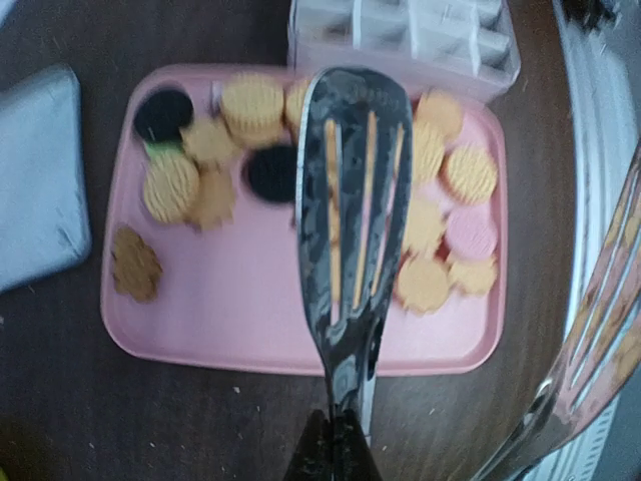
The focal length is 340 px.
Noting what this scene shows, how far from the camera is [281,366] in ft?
0.752

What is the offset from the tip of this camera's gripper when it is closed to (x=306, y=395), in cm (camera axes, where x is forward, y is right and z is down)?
(14.2, -1.8, 5.4)

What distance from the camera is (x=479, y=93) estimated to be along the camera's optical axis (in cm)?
23.7

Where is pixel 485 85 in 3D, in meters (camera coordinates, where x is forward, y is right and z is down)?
(0.225, 0.123, -0.130)

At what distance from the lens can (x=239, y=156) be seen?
0.231 metres

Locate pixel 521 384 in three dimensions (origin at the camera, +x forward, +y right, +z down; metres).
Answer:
(0.258, 0.175, 0.122)

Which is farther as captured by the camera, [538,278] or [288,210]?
[538,278]

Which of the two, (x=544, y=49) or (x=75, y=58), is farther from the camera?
(x=544, y=49)

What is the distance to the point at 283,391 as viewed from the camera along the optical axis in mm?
233

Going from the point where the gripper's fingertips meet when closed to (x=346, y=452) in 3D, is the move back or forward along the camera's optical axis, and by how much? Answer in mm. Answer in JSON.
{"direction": "back", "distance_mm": 24}

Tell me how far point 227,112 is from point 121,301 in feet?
0.517

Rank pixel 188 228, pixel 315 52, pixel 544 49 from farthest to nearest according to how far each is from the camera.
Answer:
pixel 544 49 > pixel 188 228 > pixel 315 52

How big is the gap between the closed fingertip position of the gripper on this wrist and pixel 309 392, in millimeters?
152

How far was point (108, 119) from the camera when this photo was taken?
22.7cm

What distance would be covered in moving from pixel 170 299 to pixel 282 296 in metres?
0.082

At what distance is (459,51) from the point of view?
224 mm

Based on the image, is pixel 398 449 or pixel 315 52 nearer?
pixel 315 52

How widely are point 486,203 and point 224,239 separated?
8.13 inches

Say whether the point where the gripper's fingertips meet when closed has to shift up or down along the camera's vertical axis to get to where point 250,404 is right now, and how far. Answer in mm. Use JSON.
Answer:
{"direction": "down", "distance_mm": 61}

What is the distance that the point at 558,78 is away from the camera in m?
0.288

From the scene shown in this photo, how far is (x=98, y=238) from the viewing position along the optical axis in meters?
0.222

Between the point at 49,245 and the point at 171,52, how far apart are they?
19.3 cm

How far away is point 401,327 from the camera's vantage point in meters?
0.243

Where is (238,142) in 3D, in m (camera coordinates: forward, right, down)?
(0.224, -0.064, -0.076)

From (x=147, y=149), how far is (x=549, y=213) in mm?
350

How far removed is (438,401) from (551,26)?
45.0 centimetres

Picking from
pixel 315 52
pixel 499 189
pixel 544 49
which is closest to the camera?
pixel 315 52
